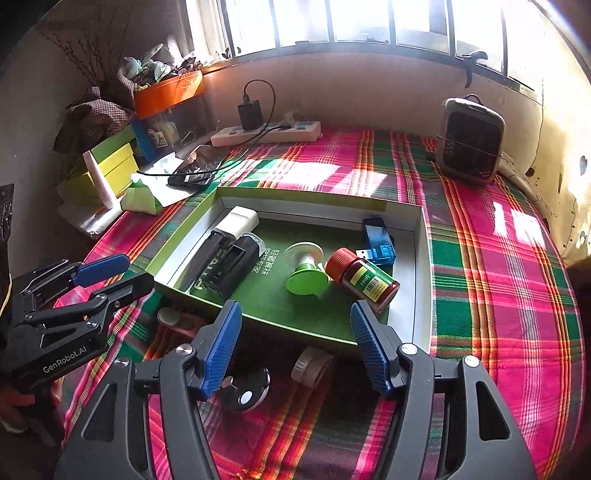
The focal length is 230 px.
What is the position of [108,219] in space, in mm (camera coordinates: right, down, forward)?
(-388, -59, 356)

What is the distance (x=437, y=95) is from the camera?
341 mm

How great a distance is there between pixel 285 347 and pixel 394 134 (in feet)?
1.62

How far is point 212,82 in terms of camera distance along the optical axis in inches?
20.21

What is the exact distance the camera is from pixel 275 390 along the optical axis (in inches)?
5.46

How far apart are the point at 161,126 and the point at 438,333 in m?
0.71

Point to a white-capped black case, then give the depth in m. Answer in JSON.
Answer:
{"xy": [222, 240], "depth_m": 0.218}

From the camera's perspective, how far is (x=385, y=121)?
0.44m

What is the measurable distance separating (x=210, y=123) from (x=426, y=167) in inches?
24.72

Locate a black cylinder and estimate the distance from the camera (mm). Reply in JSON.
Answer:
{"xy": [236, 266], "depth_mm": 202}

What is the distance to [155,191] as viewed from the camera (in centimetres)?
28.7

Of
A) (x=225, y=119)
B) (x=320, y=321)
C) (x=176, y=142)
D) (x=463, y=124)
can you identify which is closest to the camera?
(x=320, y=321)

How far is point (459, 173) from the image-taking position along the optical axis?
11.27 inches

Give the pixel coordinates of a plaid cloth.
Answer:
[499,295]

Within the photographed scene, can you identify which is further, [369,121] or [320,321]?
[369,121]

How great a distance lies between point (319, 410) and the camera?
0.12 meters

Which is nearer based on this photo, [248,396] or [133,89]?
[248,396]

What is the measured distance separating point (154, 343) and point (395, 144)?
0.50 metres

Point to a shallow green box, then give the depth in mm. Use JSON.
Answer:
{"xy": [421, 236], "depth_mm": 187}

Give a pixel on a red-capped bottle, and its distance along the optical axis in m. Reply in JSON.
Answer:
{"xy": [364, 279], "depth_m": 0.157}

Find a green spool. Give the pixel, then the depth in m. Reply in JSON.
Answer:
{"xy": [307, 275], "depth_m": 0.170}

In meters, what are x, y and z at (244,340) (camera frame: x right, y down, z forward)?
(-0.039, 0.074, 0.167)

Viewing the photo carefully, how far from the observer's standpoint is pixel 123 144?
1.371 ft
